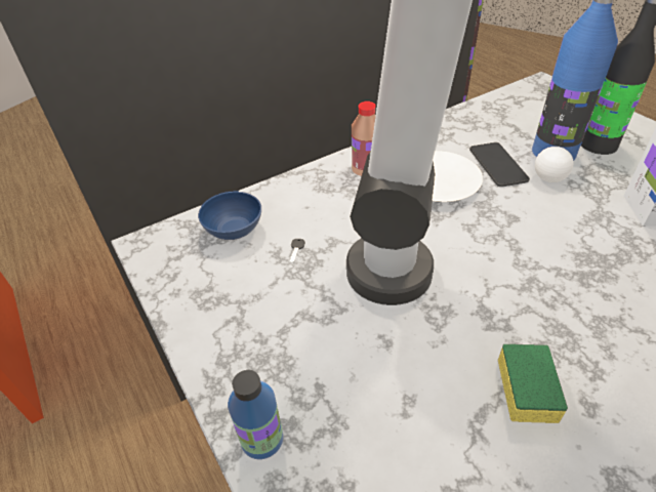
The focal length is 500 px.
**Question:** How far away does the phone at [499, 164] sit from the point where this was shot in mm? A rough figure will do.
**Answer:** Roughly 996 mm

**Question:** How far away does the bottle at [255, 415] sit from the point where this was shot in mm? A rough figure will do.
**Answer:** Roughly 532 mm

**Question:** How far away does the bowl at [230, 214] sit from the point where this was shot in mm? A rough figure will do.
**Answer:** Roughly 915 mm

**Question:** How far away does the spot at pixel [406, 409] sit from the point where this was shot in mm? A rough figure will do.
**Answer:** Roughly 635 mm

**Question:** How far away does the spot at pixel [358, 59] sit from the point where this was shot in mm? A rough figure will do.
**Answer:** Roughly 1280 mm

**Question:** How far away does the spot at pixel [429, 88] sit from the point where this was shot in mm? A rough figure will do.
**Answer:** Roughly 540 mm

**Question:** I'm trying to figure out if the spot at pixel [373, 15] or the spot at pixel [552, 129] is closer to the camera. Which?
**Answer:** The spot at pixel [552, 129]

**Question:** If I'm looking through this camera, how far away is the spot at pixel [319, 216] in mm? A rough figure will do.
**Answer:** Roughly 914 mm

